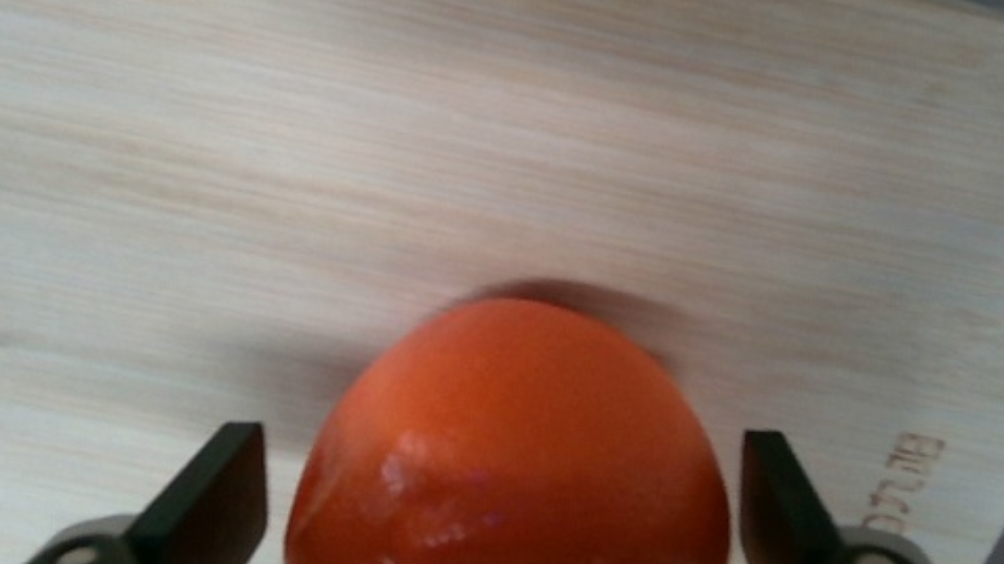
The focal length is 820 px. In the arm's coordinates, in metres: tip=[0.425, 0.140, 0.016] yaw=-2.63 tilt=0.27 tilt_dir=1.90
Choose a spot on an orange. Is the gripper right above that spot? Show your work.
Orange: pixel (514, 499)
Where the gripper would land: (509, 443)
Offset right in the image ≈ 0.007 m
Offset up in the image ≈ 0.028 m (as if seen from straight overhead; perspective puts the point's pixel below the landing spot)
Image right, in the arm's axes = (cos(yaw), sin(yaw)) = (cos(-2.63), sin(-2.63)) = (-0.872, -0.490)
Image up, in the arm's axes = (-sin(yaw), cos(yaw)) = (0.490, -0.872)
Move = offset right × image right + offset up × image up = 0.007 × (-0.872, -0.490) + 0.028 × (0.490, -0.872) = (0.008, -0.028) m
New position = tip + move = (0.425, 0.140) + (0.008, -0.028) = (0.433, 0.112) m
Distance to move = √(0.008² + (-0.028)²) = 0.029 m
Lined up (within 0.02 m)? 0.029 ≥ 0.02, so no
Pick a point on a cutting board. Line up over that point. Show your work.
Cutting board: pixel (228, 106)
Where the gripper would land: (509, 443)
Offset right in the image ≈ -0.047 m
Offset up in the image ≈ 0.077 m
Image right, in the arm's axes = (cos(yaw), sin(yaw)) = (cos(-2.63), sin(-2.63)) = (-0.872, -0.490)
Image up, in the arm's axes = (-sin(yaw), cos(yaw)) = (0.490, -0.872)
Move = offset right × image right + offset up × image up = -0.047 × (-0.872, -0.490) + 0.077 × (0.490, -0.872) = (0.079, -0.044) m
New position = tip + move = (0.425, 0.140) + (0.079, -0.044) = (0.504, 0.096) m
Distance to move = √(0.079² + (-0.044)²) = 0.090 m
Lined up before moving (within 0.02 m)? 0.090 ≥ 0.02, so no
